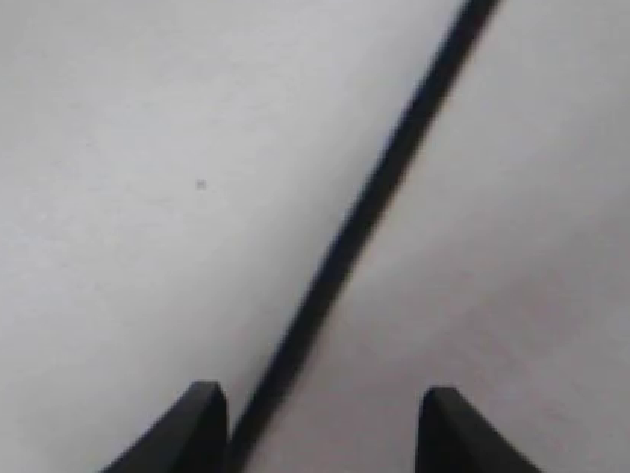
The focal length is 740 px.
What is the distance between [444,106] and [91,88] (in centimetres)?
8.2

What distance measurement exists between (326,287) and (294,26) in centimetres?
6.0

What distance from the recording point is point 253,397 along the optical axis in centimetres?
17.7

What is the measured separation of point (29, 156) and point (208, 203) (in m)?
0.044

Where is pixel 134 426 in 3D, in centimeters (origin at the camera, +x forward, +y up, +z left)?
(17.9, -4.6, 4.4)

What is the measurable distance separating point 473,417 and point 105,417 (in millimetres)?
105

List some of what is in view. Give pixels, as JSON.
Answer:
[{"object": "strand", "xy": [380, 193]}]

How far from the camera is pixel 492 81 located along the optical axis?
17.0 cm

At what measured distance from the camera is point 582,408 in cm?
17.4

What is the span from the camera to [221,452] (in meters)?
0.114

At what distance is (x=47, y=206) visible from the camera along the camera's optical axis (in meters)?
0.176

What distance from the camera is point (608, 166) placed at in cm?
17.1

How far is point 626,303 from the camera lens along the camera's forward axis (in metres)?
0.172

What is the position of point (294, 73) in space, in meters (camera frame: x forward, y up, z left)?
(0.172, 0.037, 0.005)

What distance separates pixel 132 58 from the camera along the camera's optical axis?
0.173m
